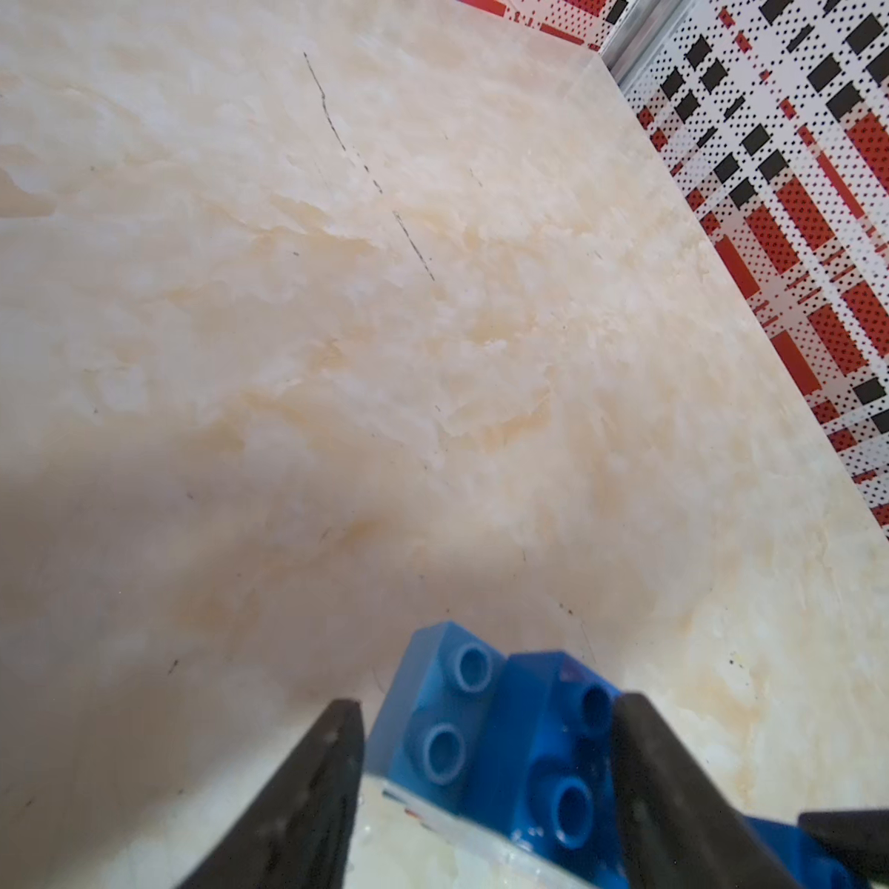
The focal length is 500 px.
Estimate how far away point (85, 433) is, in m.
0.16
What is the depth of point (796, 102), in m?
0.47
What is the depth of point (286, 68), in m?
0.27
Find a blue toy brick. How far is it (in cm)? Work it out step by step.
Position in the image: (428, 724)
Edges: (387, 693), (481, 728)
Span in pixels = √((481 − 387)² + (728 − 693)²) = 100 px
True span ≈ 2.3 cm
Depth = focal length × true span ÷ span in pixels = 500 × 2.3 ÷ 100 = 11.5 cm
